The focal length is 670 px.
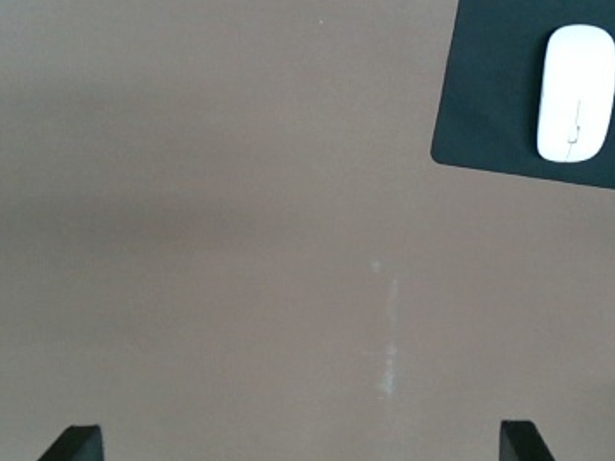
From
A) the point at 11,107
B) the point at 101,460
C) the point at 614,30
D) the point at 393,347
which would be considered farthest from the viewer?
the point at 393,347

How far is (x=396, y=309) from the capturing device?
61.2 cm

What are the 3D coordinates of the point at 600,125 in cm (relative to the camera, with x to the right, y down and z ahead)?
(23.7, -8.5, 52.3)

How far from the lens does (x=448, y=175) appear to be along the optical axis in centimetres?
56.5

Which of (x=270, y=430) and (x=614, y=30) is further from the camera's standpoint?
(x=270, y=430)

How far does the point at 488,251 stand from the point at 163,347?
0.31 metres

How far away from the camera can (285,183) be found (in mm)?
573

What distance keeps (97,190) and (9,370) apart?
0.661 feet

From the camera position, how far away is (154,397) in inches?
25.72

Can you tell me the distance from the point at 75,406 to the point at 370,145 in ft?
1.23

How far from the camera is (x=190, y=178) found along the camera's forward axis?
0.57 metres

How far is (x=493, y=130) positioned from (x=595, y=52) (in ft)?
0.33

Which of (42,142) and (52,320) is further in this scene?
(52,320)

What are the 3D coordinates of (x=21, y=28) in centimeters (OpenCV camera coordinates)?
(-22.7, -16.2, 53.5)

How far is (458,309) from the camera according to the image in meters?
0.61

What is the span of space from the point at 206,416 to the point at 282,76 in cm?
33.3

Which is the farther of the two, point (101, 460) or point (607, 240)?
point (607, 240)

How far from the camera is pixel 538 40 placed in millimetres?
522

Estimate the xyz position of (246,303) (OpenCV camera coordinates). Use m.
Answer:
(-0.054, 0.064, 0.614)

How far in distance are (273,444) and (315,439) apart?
0.04 metres

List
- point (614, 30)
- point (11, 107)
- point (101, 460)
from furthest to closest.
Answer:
point (11, 107) > point (614, 30) > point (101, 460)

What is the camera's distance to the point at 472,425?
0.65 metres

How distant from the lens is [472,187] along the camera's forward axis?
1.863ft
